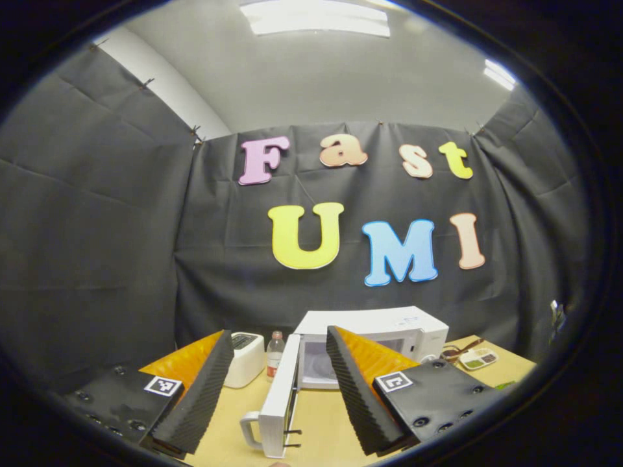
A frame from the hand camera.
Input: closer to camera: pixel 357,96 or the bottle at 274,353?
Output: That would be the bottle at 274,353.
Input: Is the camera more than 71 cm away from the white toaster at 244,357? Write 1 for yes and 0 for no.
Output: 0
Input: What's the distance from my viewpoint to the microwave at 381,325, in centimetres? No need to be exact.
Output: That's 52 cm.
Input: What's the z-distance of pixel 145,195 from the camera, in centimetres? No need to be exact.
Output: I'd estimate 73 cm.
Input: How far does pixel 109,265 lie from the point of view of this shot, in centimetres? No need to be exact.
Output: Somewhere near 50 cm.
